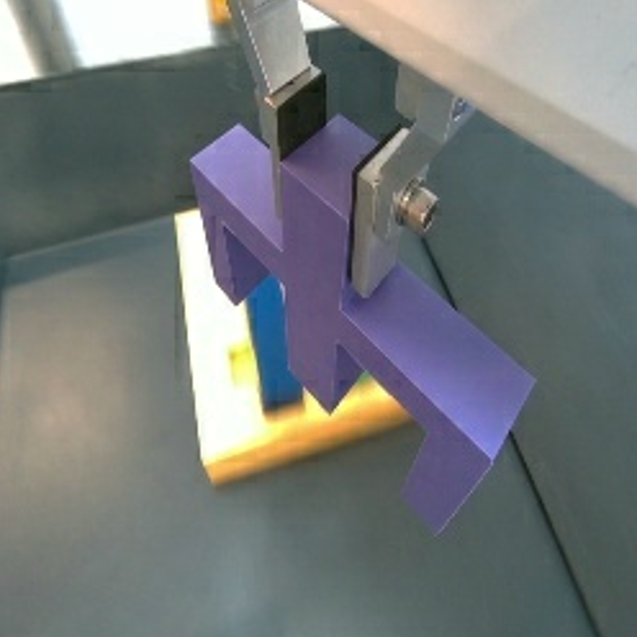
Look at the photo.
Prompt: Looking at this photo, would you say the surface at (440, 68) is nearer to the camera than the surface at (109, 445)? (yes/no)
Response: yes

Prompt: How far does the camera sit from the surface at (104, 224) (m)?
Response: 0.519 m

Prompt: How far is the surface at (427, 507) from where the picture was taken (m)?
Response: 0.169 m

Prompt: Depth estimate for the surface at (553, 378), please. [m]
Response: 0.396 m

